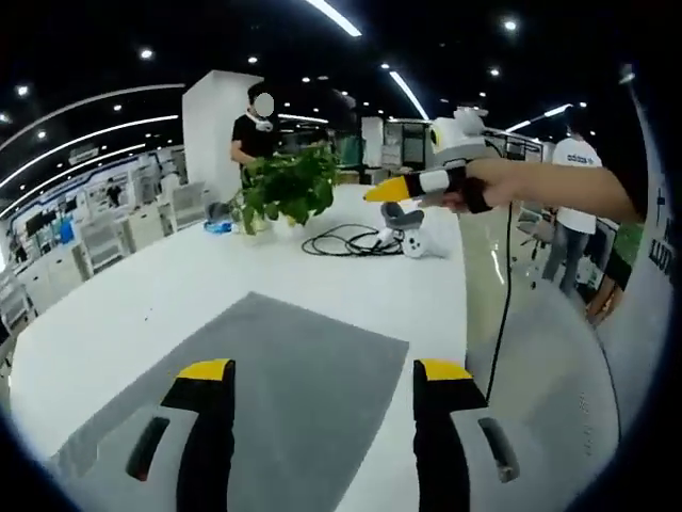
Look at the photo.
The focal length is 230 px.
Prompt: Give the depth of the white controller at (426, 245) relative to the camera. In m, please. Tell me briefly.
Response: About 0.577 m from the camera.

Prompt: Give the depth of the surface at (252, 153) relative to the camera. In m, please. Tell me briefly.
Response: About 1.386 m from the camera.

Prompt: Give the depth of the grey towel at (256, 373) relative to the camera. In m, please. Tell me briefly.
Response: About 0.284 m from the camera.

